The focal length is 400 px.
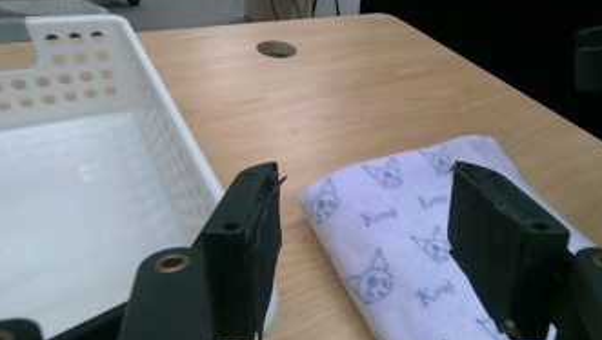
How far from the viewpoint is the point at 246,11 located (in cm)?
203.9

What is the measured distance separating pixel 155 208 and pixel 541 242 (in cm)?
25.1

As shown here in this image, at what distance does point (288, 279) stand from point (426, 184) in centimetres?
11.7

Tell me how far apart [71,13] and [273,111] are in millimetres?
1603

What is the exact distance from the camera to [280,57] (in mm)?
476

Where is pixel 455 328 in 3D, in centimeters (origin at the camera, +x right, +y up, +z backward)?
(8.0, -8.2, -19.8)

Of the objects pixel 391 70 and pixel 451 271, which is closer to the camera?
pixel 451 271

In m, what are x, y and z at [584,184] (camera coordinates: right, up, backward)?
(0.262, -0.013, -0.347)

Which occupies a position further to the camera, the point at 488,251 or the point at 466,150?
the point at 466,150

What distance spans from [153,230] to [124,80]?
144 millimetres

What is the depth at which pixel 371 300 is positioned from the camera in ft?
0.70

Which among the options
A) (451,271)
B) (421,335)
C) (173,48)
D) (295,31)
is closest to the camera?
(421,335)

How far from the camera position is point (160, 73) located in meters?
0.42

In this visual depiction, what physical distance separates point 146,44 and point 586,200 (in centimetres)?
48.1

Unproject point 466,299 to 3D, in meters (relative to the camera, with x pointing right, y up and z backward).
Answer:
(0.092, -0.072, -0.214)

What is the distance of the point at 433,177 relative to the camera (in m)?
0.28

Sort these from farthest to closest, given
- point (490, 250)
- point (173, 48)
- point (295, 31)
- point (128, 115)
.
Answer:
point (295, 31) > point (173, 48) > point (128, 115) > point (490, 250)

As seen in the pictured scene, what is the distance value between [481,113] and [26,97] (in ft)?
1.39

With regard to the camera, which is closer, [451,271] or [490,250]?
[490,250]

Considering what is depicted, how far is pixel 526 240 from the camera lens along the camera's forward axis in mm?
67

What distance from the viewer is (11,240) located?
0.24m

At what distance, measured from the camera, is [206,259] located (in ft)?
0.23

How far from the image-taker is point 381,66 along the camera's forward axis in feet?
1.60
